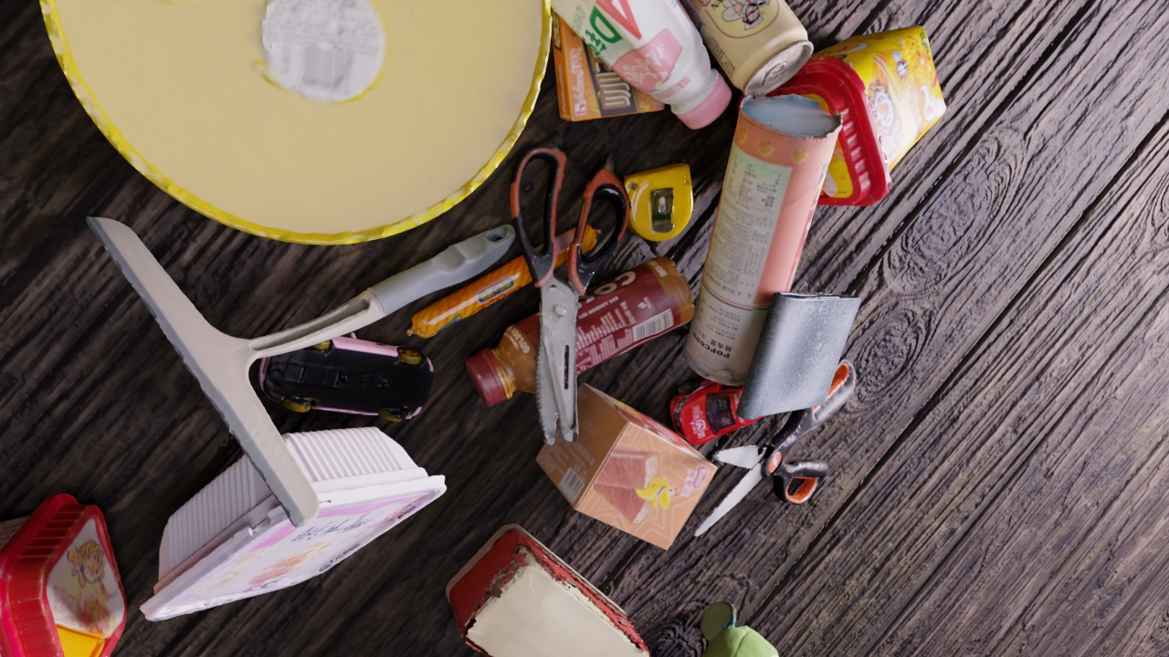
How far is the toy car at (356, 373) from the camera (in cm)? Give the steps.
Opposite edges: (259, 367), (432, 382)
Physical size: about 12.3 cm
Size in pixels = sqrt((432 - 259)^2 + (382 - 367)^2) = 174 px
Focal length: about 840 px
Depth = focal length * physical size / size in pixels = 840 * 12.3 / 174 = 59.4 cm
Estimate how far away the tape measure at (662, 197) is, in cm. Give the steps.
Opposite edges: (659, 167), (659, 242)
Physical size: about 5.8 cm
Size in pixels = 242 - 167 = 75 px
Depth = focal length * physical size / size in pixels = 840 * 5.8 / 75 = 65.0 cm
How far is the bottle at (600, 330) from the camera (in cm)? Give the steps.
Opposite edges: (473, 383), (688, 283)
Physical size: about 18.0 cm
Size in pixels = sqrt((688 - 473)^2 + (383 - 283)^2) = 237 px
Depth = focal length * physical size / size in pixels = 840 * 18.0 / 237 = 63.8 cm
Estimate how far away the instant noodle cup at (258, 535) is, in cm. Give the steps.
Opposite edges: (143, 614), (422, 468)
Physical size: about 20.4 cm
Size in pixels = sqrt((422 - 143)^2 + (614 - 468)^2) = 315 px
Depth = focal length * physical size / size in pixels = 840 * 20.4 / 315 = 54.4 cm
